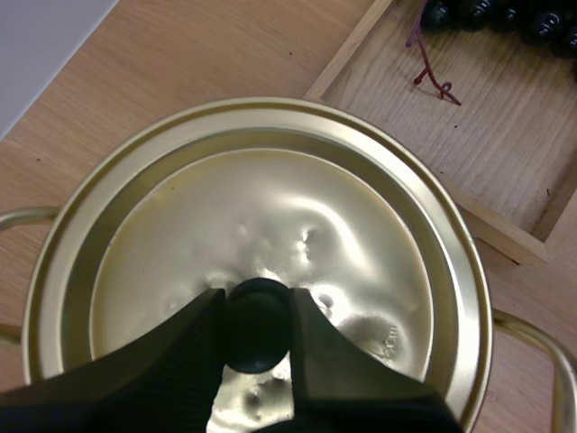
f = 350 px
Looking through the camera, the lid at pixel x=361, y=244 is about 14.0 cm away.
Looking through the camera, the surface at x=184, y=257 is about 14.0 cm away.
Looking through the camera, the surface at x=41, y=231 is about 20.8 cm away.
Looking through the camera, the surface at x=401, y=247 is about 14.0 cm away.
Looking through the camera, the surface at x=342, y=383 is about 6.1 cm away.
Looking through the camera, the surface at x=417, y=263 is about 13.9 cm away.
